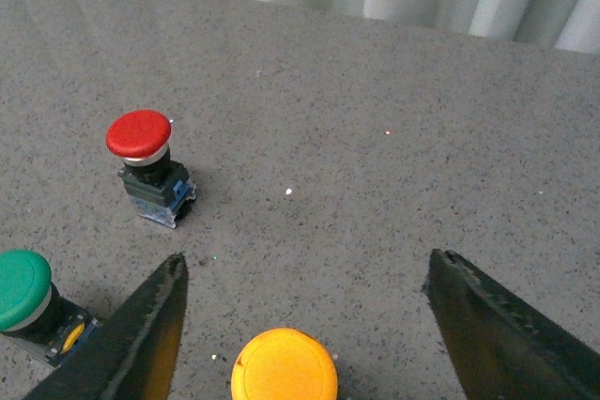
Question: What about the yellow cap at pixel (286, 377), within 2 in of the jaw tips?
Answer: no

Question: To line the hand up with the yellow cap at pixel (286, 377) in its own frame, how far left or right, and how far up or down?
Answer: 0.1 in right, then 2.7 in down

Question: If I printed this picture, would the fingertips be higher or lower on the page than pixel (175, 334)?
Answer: higher

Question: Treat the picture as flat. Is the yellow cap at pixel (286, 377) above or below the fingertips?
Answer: below

